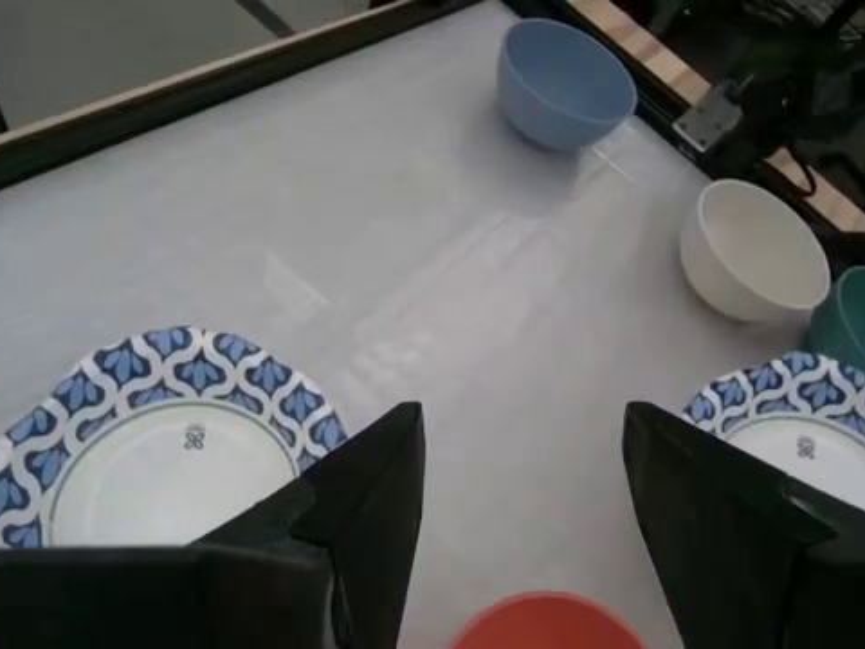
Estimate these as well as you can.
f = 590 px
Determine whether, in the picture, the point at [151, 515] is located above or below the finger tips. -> Below
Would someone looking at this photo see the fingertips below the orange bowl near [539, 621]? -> No
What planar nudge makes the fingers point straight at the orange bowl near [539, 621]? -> Right 3.0 centimetres and down 21.9 centimetres
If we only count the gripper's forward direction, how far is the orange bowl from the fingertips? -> 16.3 centimetres
